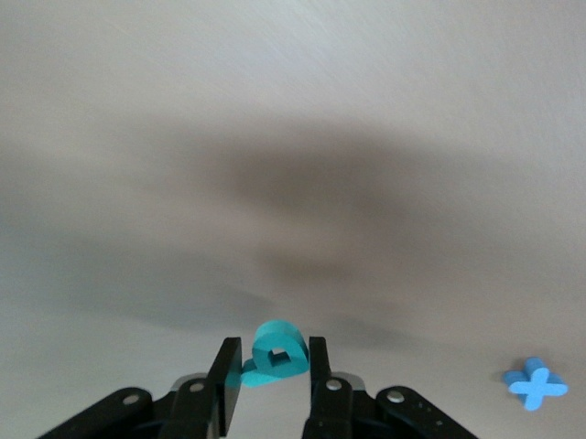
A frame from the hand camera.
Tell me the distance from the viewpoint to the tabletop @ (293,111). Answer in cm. I'd estimate 14.4 centimetres.
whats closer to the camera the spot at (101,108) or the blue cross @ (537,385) The spot at (101,108) is closer to the camera.
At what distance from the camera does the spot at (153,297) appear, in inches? Estimated at 7.1 inches.
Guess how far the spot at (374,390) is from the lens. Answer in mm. Estimated at 197 millimetres.
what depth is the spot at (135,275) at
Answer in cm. Looks like 17.5 centimetres.
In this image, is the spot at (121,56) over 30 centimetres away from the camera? Nope
